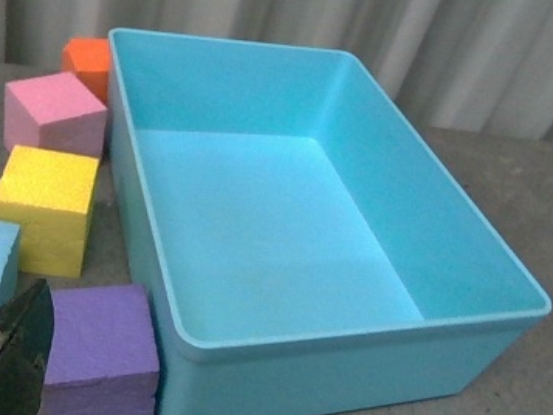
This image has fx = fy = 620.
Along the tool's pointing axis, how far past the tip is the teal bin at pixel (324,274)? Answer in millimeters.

To be level with the teal bin at pixel (324,274), the gripper must still advance 300 millimeters.

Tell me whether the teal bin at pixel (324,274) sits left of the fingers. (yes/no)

no

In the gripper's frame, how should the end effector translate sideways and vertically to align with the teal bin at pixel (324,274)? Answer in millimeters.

To center the teal bin at pixel (324,274) on the tool axis, the gripper moves 54 millimeters right and 255 millimeters down.

